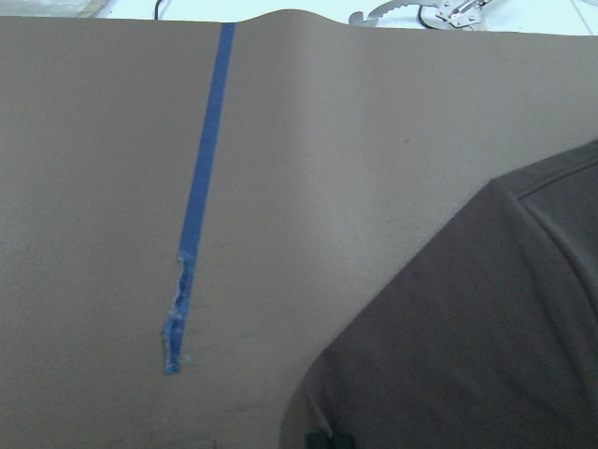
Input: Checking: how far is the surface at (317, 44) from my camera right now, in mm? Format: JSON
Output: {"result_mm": 317}
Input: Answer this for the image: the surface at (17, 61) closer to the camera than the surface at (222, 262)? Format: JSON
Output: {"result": false}
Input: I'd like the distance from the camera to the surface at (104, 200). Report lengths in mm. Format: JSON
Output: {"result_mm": 238}
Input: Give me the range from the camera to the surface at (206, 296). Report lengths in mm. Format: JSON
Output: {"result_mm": 210}
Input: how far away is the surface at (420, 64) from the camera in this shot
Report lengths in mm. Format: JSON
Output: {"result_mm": 310}
